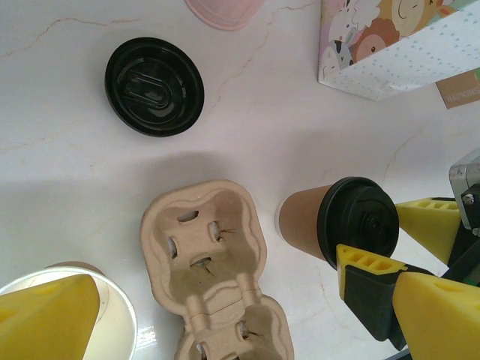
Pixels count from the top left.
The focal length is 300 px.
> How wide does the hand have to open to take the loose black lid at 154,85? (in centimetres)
Something like 9.0 centimetres.
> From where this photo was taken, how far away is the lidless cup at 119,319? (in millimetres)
Around 204 millimetres.
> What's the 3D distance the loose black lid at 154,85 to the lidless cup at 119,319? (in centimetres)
~20.1 centimetres
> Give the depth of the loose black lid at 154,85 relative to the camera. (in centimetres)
I'd say 27.9 centimetres.
